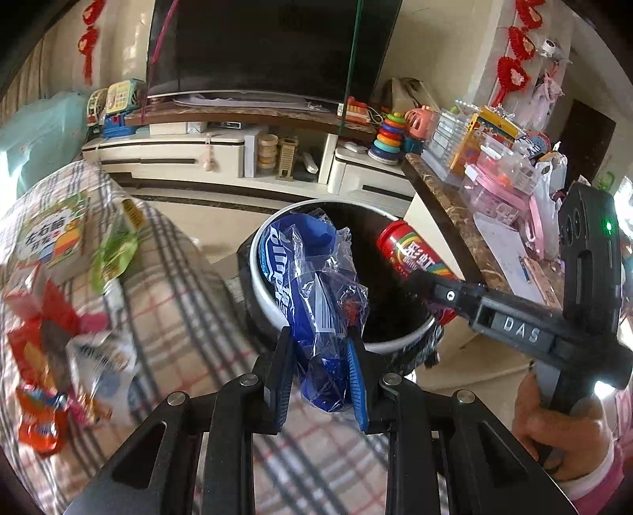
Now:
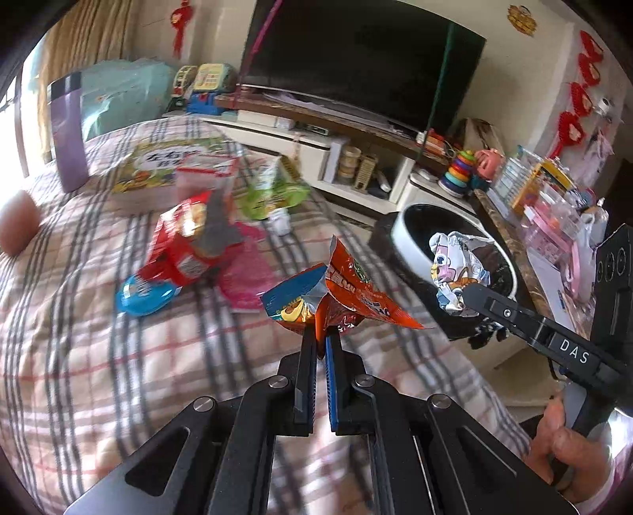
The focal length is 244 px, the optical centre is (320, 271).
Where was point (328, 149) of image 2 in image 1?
[243, 144]
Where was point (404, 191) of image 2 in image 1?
[332, 169]
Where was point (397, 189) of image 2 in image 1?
[324, 169]
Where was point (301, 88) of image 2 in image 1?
[212, 86]
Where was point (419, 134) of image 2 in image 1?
[340, 105]
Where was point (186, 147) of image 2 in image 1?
[56, 215]
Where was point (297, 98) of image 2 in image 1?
[206, 97]
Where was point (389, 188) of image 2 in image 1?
[316, 169]
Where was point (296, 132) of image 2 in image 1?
[207, 134]
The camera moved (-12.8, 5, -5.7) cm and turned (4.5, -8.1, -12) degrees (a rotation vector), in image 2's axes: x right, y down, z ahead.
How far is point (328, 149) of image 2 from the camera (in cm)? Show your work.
Same point in image 1: (243, 144)
Lens distortion: too large to triangulate
Depth by eye ≈ 105.8 cm
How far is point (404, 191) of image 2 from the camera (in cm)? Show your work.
Same point in image 1: (332, 169)
Lens distortion: too large to triangulate
Depth by eye ≈ 110.0 cm
